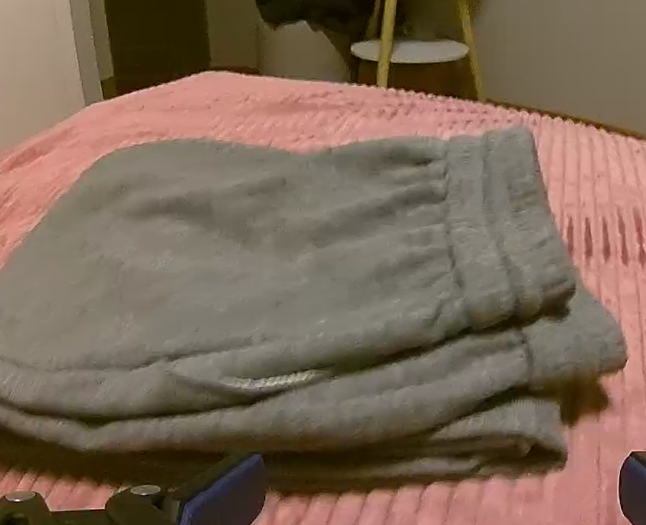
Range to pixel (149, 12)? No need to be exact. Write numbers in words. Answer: two hundred seventy-seven centimetres
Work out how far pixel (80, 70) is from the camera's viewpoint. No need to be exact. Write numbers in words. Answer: one hundred forty-eight centimetres
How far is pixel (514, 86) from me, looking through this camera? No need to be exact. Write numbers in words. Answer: one hundred eighty-nine centimetres
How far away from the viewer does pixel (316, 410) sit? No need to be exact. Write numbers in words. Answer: twenty-one centimetres
